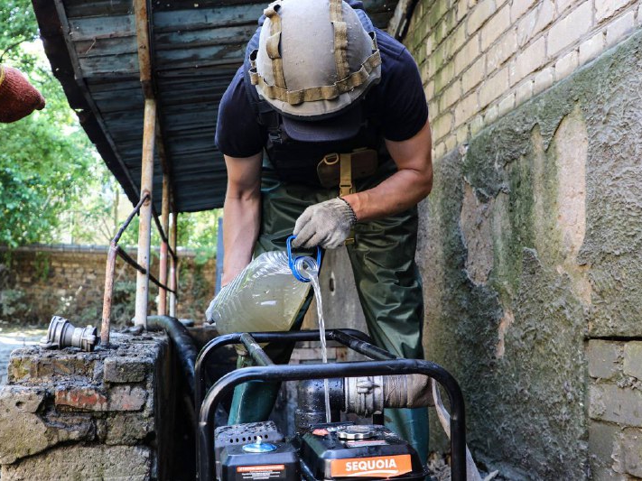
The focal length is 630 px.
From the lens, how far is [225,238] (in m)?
2.53

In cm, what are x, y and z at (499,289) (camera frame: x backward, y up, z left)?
(-257, -20, -73)

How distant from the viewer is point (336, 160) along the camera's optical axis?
232 cm

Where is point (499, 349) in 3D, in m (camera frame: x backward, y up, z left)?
(-2.58, -0.45, -0.73)

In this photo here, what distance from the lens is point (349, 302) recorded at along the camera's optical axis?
4679mm

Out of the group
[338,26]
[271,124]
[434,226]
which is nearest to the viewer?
[338,26]

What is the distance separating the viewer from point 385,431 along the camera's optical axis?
146 cm

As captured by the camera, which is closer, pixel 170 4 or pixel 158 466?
pixel 158 466

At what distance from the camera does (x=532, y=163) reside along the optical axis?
7.66ft

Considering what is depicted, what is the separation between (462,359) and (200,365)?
4.80 feet

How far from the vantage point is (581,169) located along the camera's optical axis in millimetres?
2028

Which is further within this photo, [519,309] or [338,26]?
[519,309]

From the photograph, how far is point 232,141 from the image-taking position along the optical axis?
2326mm

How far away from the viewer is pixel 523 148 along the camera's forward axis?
2390 millimetres

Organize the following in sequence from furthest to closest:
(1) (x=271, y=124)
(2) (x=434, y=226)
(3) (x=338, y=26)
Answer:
(2) (x=434, y=226)
(1) (x=271, y=124)
(3) (x=338, y=26)

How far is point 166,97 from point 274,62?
2768 mm

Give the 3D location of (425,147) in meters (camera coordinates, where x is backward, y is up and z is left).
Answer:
(-2.28, 0.34, -0.38)

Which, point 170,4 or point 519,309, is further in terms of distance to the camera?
point 170,4

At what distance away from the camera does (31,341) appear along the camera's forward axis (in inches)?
452

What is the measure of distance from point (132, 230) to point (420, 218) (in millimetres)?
16645

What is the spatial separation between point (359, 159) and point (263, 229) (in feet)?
1.79

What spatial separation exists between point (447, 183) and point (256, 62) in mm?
1439

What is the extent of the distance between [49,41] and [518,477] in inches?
134
